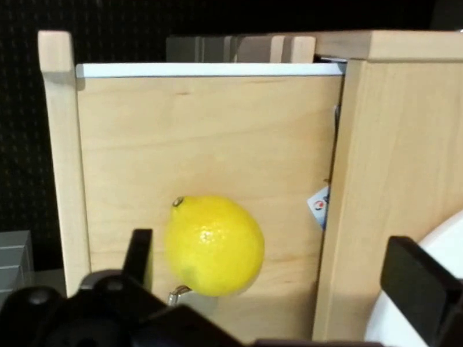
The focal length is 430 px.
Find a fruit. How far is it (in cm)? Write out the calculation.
Pixel: (214, 245)
Edge pixels: (214, 195), (214, 296)
Size in the image = 296 - 195 = 101 px
Real size ≈ 7.3 cm
Depth = focal length * real size / size in the image = 430 * 7.3 / 101 = 31.1 cm
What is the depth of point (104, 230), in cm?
32.6
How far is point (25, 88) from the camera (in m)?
0.91
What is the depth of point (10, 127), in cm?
93.1
